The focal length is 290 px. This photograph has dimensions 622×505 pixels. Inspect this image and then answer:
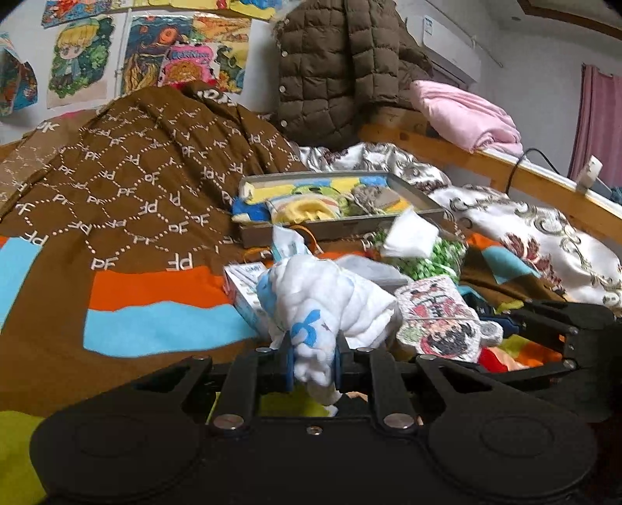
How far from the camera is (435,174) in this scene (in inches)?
26.22

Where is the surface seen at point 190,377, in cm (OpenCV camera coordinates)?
(-3.8, 3.3, 7.9)

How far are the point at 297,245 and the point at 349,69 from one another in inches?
32.88

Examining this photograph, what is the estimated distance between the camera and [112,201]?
404 mm

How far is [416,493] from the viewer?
1.48 inches

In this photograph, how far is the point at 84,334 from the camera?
192 mm

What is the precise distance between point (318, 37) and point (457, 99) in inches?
20.21

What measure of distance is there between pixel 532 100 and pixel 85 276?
3416mm

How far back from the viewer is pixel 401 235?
1.170ft

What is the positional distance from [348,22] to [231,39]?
538 mm

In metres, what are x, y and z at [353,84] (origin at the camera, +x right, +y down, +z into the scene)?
(0.134, -0.634, 0.852)

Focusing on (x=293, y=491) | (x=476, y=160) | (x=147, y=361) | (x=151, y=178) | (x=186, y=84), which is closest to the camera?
(x=293, y=491)

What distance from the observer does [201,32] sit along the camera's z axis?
0.840m

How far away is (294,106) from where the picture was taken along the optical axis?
0.913 metres

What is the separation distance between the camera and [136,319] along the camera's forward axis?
238mm

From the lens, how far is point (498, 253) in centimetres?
40.1

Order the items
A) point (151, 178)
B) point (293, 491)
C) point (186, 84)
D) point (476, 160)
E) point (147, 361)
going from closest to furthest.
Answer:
1. point (293, 491)
2. point (147, 361)
3. point (151, 178)
4. point (476, 160)
5. point (186, 84)

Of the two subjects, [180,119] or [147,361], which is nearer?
[147,361]

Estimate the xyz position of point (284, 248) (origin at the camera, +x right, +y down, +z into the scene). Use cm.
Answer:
(-3.4, -2.4, 33.5)

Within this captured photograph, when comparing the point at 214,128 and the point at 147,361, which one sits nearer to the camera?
the point at 147,361

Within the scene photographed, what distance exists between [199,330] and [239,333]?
0.039 metres

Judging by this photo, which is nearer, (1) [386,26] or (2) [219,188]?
(2) [219,188]

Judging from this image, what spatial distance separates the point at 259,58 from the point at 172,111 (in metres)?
0.670
